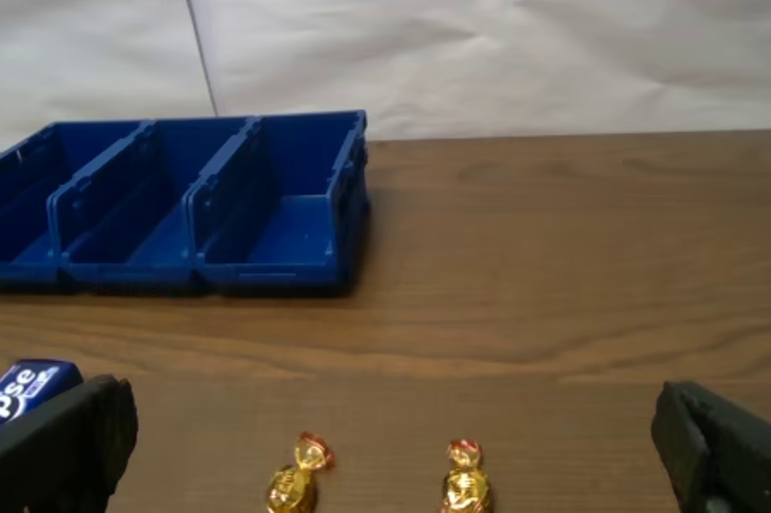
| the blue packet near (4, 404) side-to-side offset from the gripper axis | 213 millimetres to the left |
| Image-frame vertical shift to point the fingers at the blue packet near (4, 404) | down |
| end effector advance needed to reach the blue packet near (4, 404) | 133 millimetres |
